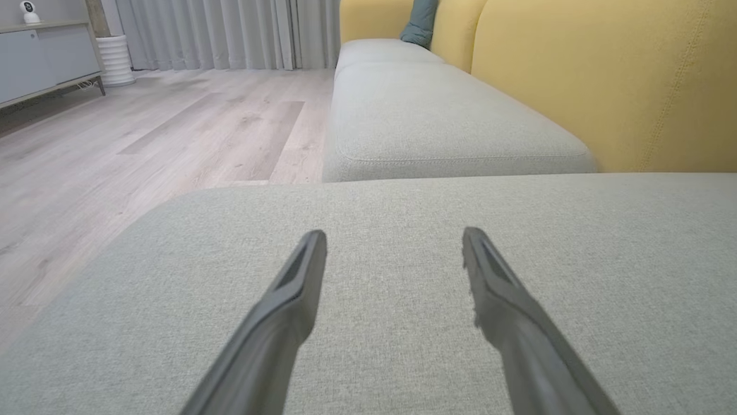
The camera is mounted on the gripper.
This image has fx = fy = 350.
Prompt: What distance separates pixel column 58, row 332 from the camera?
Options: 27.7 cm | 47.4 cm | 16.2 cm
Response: 27.7 cm

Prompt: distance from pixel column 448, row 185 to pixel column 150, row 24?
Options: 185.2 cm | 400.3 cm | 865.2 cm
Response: 400.3 cm

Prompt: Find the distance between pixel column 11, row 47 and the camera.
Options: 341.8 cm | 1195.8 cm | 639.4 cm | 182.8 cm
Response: 182.8 cm

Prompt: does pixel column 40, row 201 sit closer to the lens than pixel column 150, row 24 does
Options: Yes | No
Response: Yes

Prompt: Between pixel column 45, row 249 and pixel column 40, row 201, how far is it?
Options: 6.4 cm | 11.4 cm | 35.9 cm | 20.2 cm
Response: 35.9 cm

